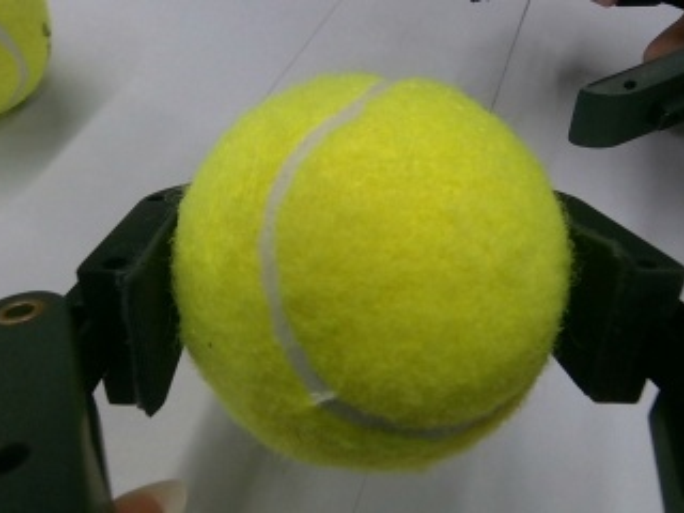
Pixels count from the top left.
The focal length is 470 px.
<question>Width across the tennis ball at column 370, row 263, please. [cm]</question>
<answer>About 6.7 centimeters.</answer>
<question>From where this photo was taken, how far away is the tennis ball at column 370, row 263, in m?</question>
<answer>About 0.065 meters.</answer>
